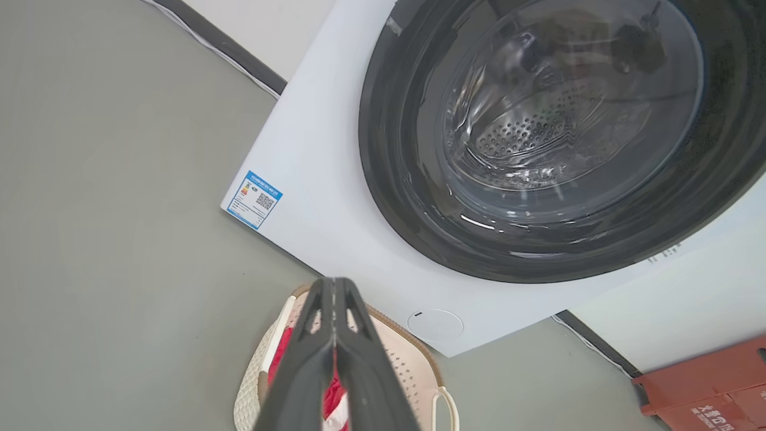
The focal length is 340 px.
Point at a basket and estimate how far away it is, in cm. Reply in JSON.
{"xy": [412, 362], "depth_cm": 57.8}
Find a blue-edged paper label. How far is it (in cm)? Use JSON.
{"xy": [257, 196], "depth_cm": 62.7}
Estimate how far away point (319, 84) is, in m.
0.468
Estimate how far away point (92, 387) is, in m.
0.425
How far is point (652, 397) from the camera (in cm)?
124.0
